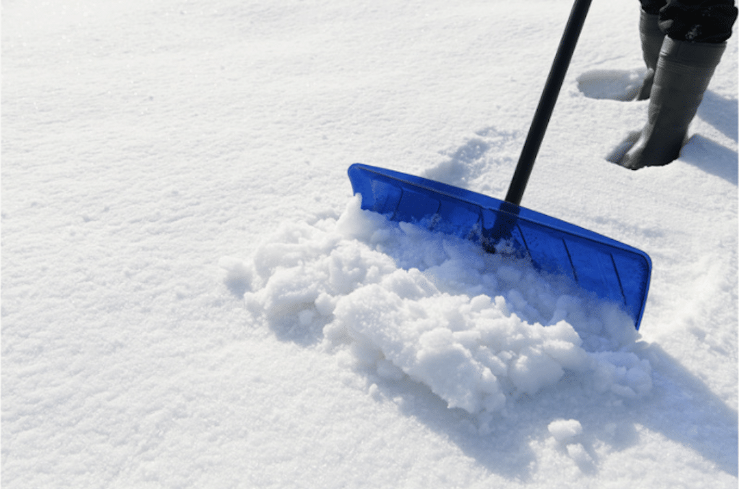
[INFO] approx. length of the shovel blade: 0.55 meters
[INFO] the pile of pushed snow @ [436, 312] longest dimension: 0.71 meters
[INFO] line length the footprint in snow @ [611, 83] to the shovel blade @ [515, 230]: 0.91 meters
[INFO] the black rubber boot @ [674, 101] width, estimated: 0.11 meters
